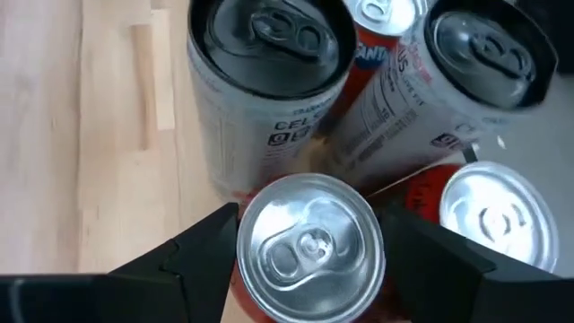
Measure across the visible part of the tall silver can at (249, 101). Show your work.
Real size: about 4.8 cm
Edge pixels: (195, 101), (334, 101)
Size in the image = 334 - 195 = 139 px
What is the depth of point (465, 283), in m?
0.06
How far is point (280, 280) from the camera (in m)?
0.10
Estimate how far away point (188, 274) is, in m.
0.06
